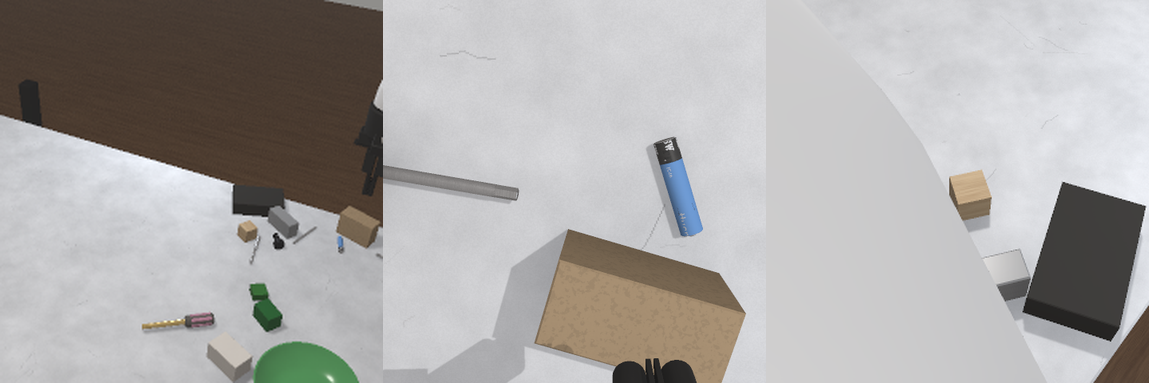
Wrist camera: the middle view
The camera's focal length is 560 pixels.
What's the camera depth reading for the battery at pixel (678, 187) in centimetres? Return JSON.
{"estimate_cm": 24.6}
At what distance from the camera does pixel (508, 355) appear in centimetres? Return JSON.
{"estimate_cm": 27.3}
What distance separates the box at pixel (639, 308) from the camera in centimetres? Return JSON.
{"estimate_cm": 21.1}
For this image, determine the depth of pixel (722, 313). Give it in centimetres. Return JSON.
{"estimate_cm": 20.9}
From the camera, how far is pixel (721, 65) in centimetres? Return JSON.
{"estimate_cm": 24.7}
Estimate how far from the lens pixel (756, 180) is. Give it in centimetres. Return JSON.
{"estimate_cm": 25.4}
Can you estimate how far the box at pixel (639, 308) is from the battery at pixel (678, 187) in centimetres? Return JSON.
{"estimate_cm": 6.2}
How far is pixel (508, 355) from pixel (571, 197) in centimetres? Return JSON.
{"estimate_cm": 8.3}
